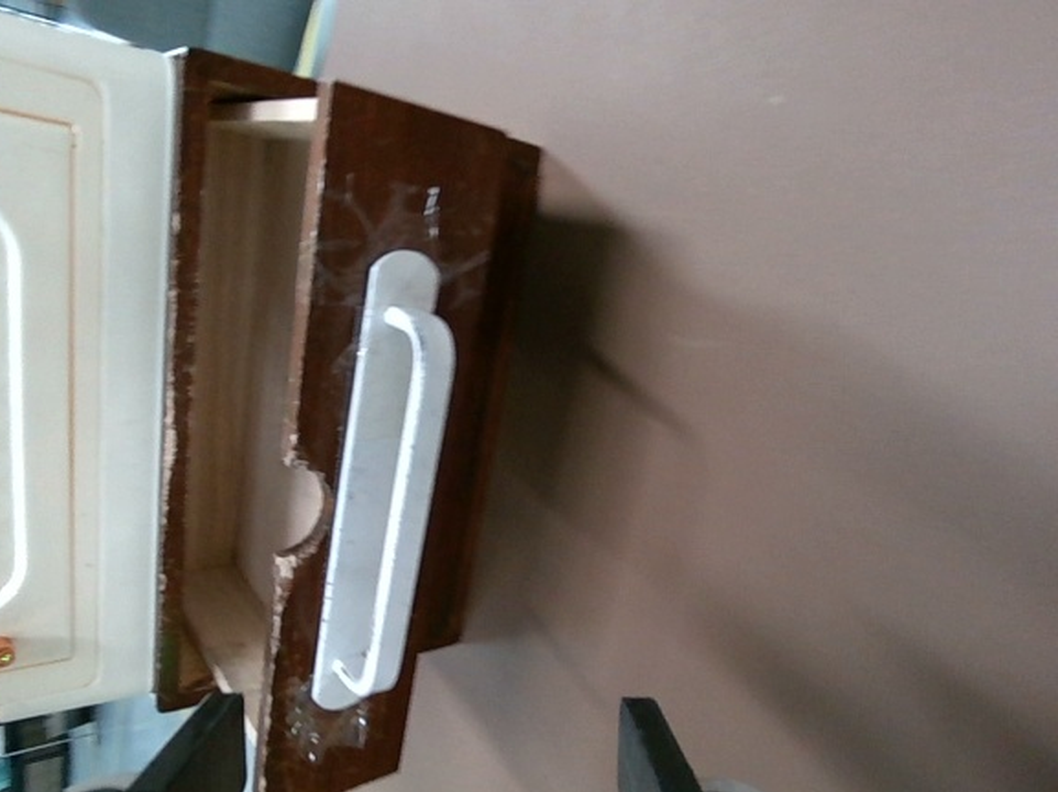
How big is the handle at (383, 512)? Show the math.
True span ~ 19.3 cm
Edge pixels: (357, 703), (420, 255)
Span in pixels = sqrt((420 - 357)**2 + (703 - 255)**2) = 452 px
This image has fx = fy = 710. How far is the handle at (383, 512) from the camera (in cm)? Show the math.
Distance from the camera = focal length * true span / span in pixels = 710 * 19.3 / 452 = 30.3 cm
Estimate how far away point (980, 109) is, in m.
0.245
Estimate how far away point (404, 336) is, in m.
0.284
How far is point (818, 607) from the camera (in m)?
0.305
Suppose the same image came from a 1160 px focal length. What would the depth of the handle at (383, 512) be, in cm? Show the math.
Distance from the camera = focal length * true span / span in pixels = 1160 * 19.3 / 452 = 49.5 cm
